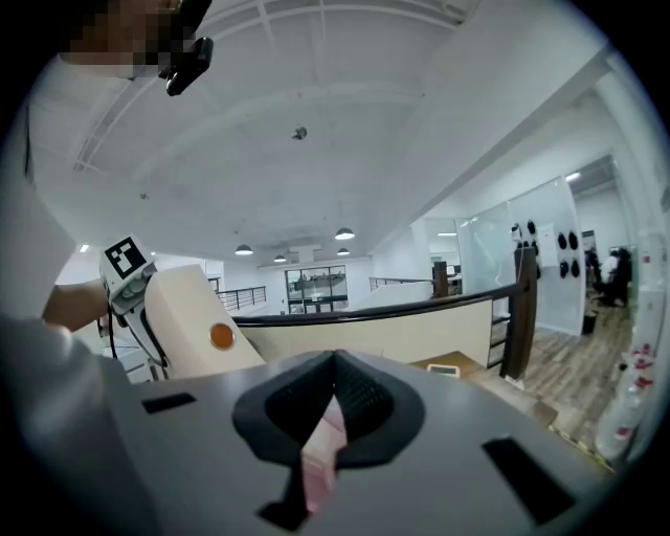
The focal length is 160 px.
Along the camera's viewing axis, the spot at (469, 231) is 3.22 m out.
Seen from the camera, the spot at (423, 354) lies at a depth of 0.70 m.
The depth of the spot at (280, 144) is 2.30 m.
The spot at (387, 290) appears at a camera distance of 2.28 m.
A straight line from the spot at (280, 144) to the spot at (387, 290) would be 3.11 m long.
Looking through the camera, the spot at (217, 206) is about 3.70 m away.
